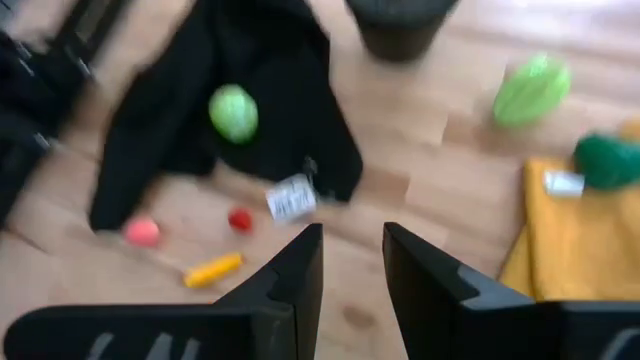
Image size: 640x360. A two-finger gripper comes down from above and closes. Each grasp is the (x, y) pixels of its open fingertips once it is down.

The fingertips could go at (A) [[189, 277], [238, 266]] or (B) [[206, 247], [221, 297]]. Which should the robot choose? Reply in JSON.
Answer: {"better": "B", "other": "finger_hits_object"}

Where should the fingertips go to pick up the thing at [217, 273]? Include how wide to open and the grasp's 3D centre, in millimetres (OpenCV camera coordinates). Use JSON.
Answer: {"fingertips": [[211, 254], [221, 287]], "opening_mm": 37, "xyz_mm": [-117, 96, 345]}

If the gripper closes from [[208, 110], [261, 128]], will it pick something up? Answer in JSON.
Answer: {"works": true}

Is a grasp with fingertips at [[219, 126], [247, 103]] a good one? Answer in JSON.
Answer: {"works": false, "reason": "too_narrow"}

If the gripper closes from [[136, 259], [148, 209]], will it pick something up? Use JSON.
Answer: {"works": true}

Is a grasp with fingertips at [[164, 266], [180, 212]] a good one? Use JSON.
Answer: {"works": false, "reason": "misses"}

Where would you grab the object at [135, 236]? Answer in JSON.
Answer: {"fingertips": [[137, 269], [153, 200]]}

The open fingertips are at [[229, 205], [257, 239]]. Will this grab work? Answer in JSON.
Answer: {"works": true}

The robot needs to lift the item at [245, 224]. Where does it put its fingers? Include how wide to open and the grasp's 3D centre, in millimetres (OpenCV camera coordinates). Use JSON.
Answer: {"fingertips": [[236, 238], [250, 203]], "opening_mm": 41, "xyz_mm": [-90, 44, 353]}

